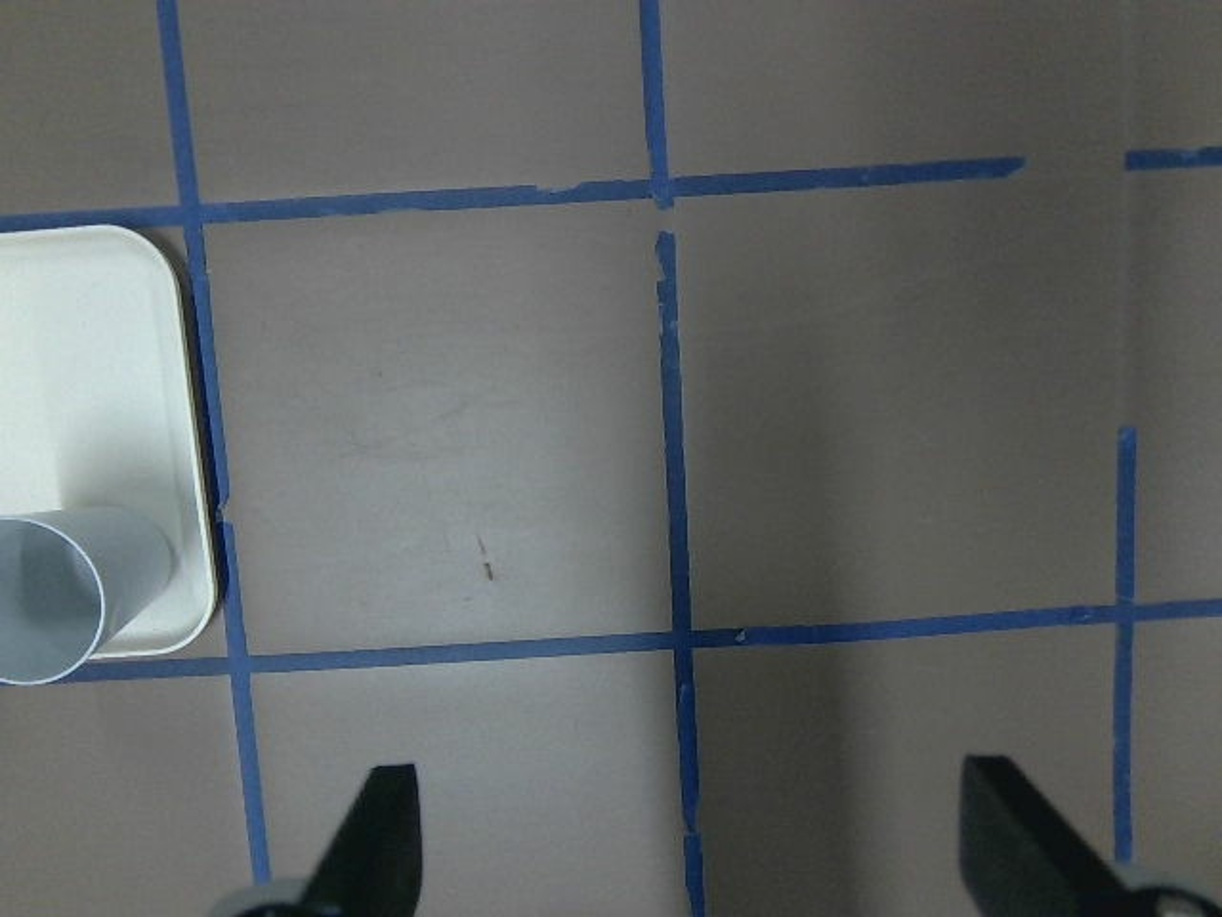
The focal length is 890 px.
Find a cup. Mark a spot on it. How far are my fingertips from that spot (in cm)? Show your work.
Where the fingertips would meet: pixel (685, 779), depth ≈ 16.0 cm
Cup: pixel (73, 587), depth ≈ 45.9 cm
Forward = object depth - fingertip depth = 45.9 - 16.0 = 29.9 cm
Right of the fingertips ≈ -29.4 cm
Down from the fingertips ≈ 0.8 cm
Total distance = √(forward² + right² + down²) = √(29.9² + (-29.4)² + 0.8²) = 41.9 cm
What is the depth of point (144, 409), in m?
0.461
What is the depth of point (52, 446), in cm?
46.3
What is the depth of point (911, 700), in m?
0.489
